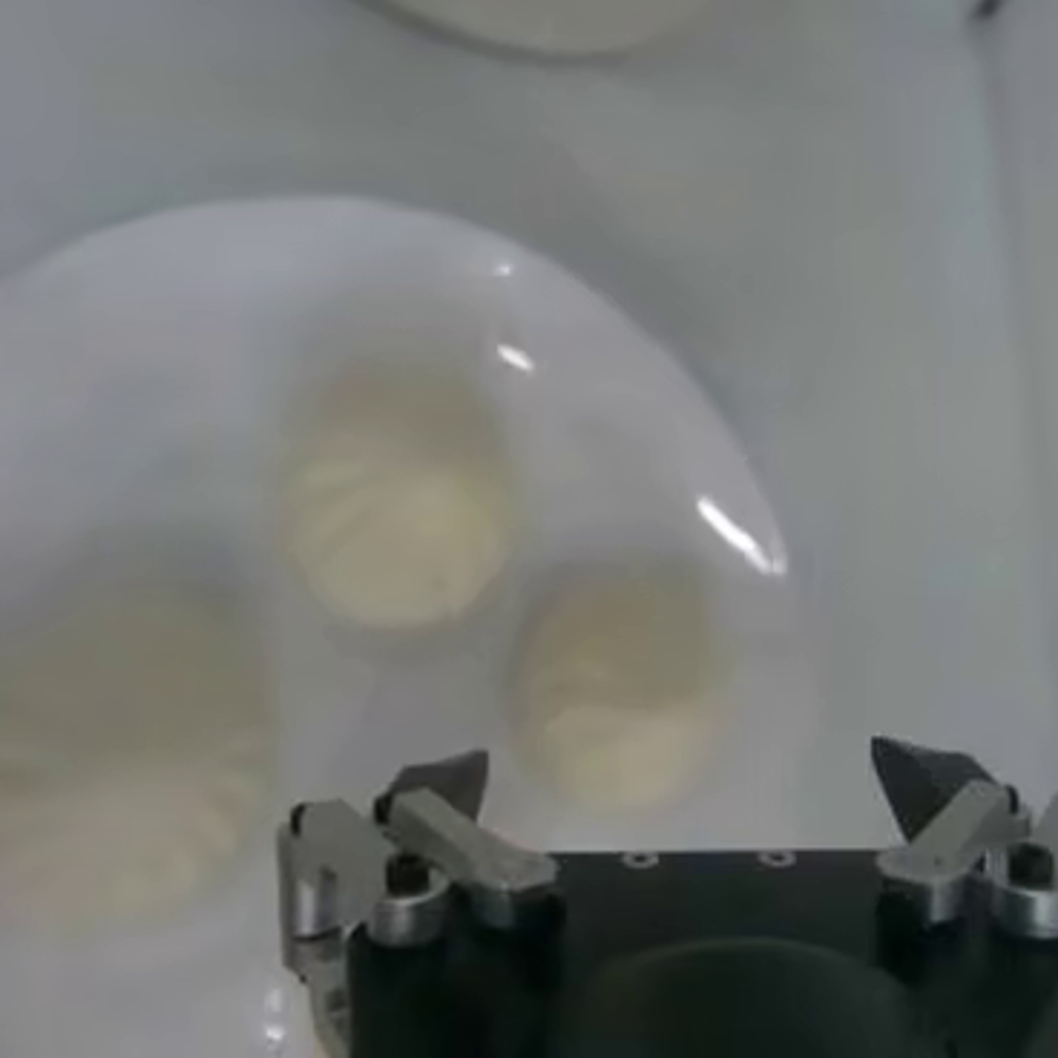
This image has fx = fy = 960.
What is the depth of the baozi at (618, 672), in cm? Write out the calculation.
Physical span ~ 8.8 cm
Edge pixels: (618, 567), (618, 812)
Apparent span = 812 - 567 = 245 px
Depth = focal length * physical span / apparent span = 960 * 8.8 / 245 = 34.5 cm
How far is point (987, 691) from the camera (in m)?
0.492
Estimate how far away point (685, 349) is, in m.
0.405
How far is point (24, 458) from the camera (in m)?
0.242
